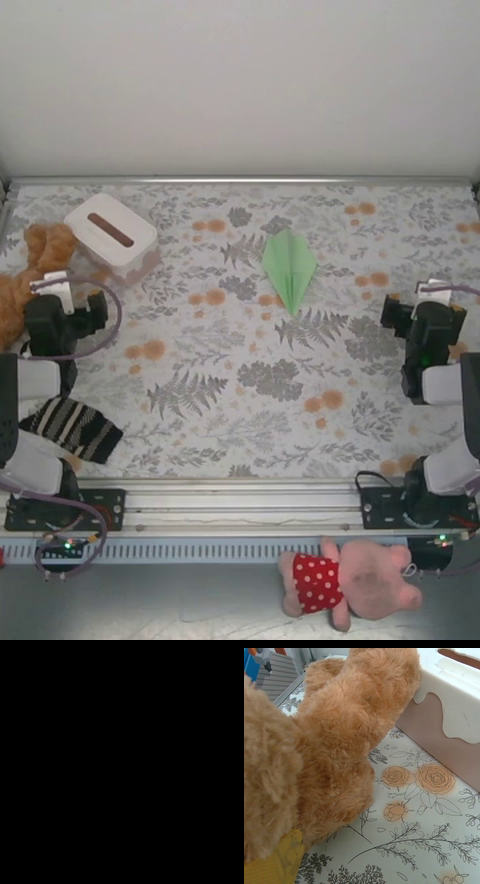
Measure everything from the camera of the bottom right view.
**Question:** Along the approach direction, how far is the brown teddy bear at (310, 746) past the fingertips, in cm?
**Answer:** 3 centimeters

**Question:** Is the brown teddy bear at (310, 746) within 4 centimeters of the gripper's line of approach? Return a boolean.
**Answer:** False

